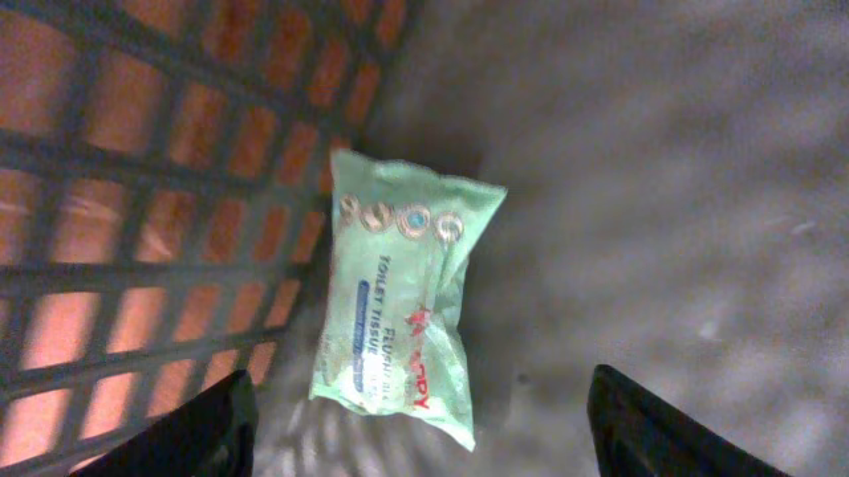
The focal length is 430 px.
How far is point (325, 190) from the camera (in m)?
0.20
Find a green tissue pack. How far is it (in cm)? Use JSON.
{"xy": [403, 312], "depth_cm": 17.0}
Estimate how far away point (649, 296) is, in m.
0.17
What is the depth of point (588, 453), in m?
0.18
